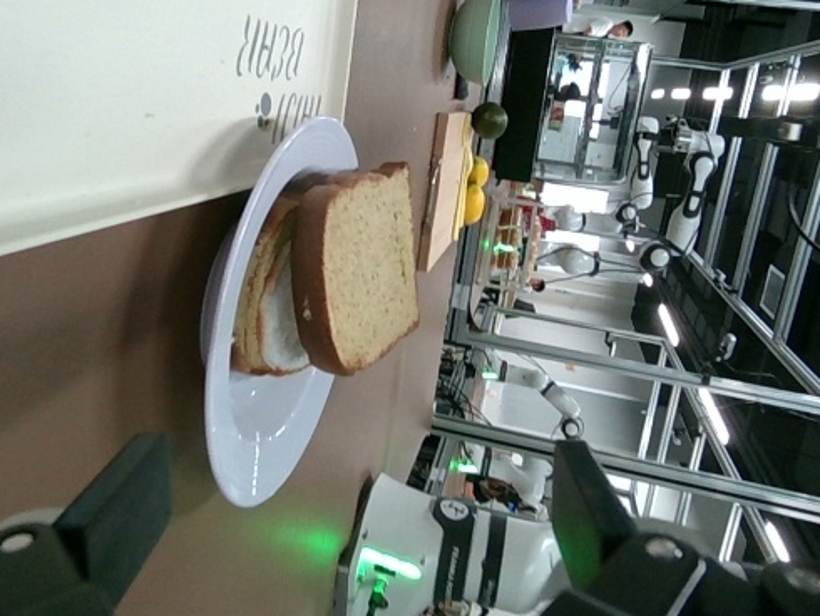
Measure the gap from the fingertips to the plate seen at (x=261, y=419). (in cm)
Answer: About 23.1 cm
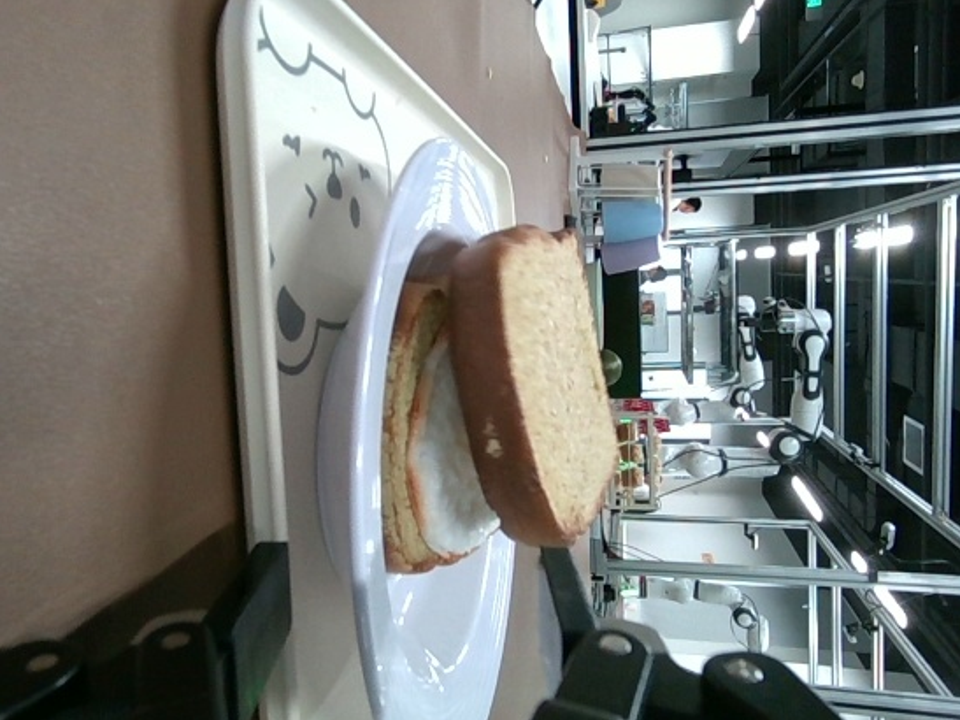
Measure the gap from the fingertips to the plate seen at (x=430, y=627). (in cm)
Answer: About 8.5 cm
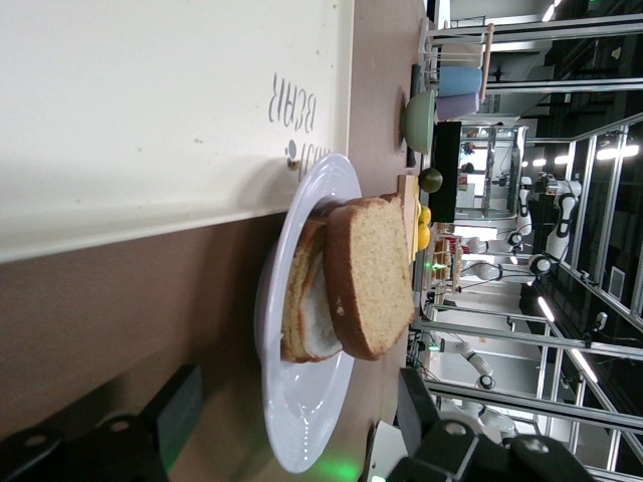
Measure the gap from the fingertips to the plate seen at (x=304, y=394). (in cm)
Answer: About 13.1 cm
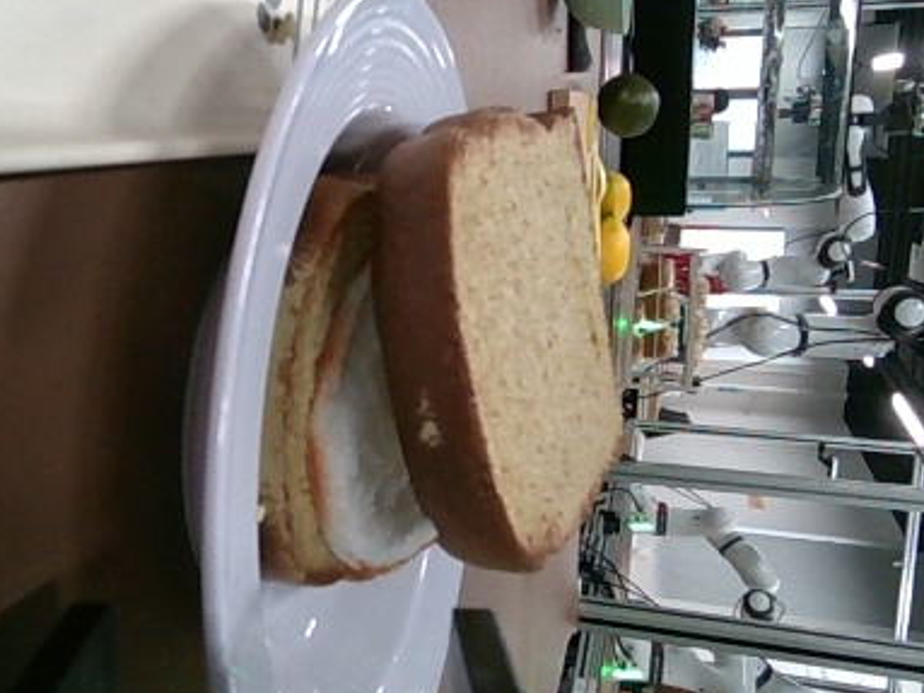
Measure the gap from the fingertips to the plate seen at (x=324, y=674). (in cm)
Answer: About 8.2 cm
